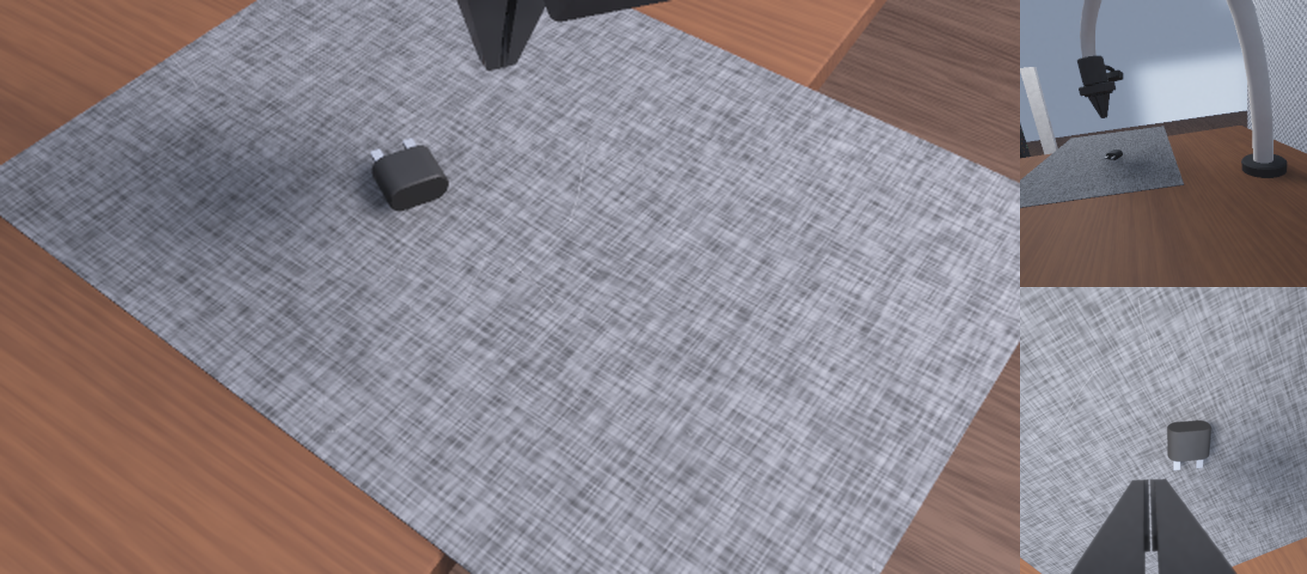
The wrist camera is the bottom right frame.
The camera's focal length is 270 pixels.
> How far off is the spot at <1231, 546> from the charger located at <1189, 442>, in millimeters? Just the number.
190
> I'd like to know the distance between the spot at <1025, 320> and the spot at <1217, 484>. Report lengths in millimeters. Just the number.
233
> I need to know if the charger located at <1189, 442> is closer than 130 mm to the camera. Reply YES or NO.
NO.
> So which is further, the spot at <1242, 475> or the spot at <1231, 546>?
spot at <1231, 546>
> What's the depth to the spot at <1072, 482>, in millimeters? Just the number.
272
